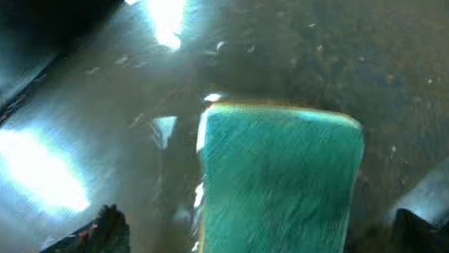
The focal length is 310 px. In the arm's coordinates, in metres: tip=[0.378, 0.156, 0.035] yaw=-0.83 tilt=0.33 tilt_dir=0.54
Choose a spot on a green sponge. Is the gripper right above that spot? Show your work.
Green sponge: pixel (278, 194)
Going straight down, the gripper lands at: (254, 211)
Error right in the image ≈ 0.007 m
Error up in the image ≈ 0.007 m
Image right, in the arm's axes = (cos(yaw), sin(yaw)) = (cos(-0.83), sin(-0.83)) = (0.675, -0.738)
Image up, in the arm's axes = (-sin(yaw), cos(yaw)) = (0.738, 0.675)
Move = error right · image right + error up · image up = 0.007 · (0.675, -0.738) + 0.007 · (0.738, 0.675) = (0.010, 0.000) m
New position = tip + move = (0.378, 0.156) + (0.010, 0.000) = (0.388, 0.156) m
Distance to move = √(0.010² + 0.000²) = 0.010 m
Lined up (within 0.02 m)? 0.010 < 0.02, so yes
